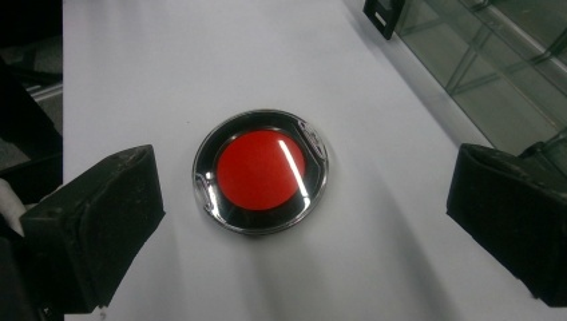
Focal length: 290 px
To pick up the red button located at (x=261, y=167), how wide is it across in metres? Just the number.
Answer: 0.040
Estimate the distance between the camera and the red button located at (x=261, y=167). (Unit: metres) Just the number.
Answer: 0.134
